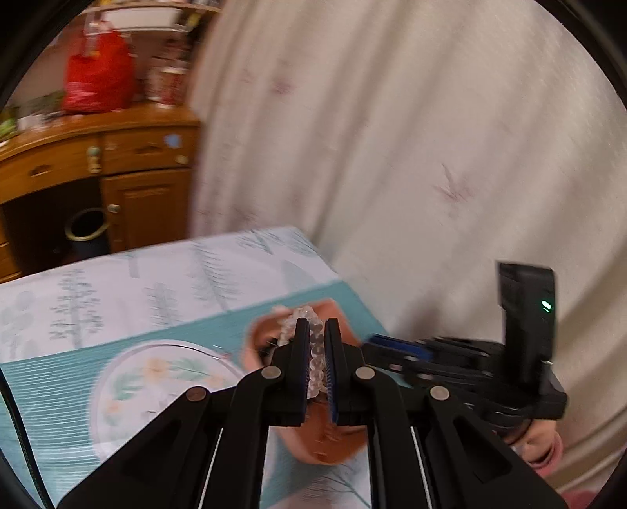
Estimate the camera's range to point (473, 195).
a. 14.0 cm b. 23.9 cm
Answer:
b.
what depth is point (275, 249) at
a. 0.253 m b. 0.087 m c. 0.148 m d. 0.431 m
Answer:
d.
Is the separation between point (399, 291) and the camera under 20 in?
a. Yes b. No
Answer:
a.
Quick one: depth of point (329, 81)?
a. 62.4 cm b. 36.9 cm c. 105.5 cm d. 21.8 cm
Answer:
b.
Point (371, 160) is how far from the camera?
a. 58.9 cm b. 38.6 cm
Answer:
b.
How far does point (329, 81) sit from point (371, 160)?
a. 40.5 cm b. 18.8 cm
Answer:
b.
